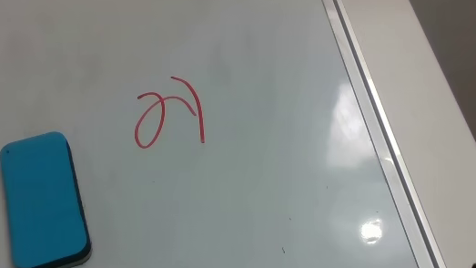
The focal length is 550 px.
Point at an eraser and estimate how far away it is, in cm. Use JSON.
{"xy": [45, 201], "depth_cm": 39.8}
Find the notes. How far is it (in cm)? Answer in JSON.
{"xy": [169, 113], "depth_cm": 45.8}
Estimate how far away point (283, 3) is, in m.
0.529
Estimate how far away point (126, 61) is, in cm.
49.6
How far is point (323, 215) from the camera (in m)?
0.394
